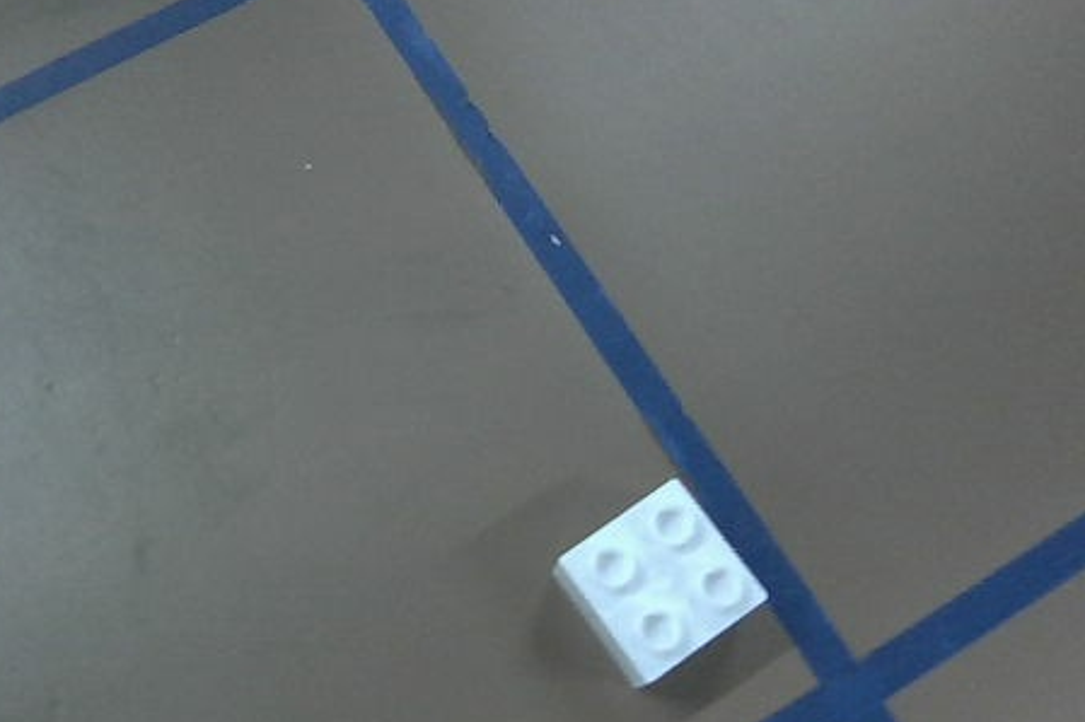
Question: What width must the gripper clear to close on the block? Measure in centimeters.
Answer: I'd put it at 3.4 centimeters.

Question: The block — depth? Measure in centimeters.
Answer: About 23.8 centimeters from the camera.

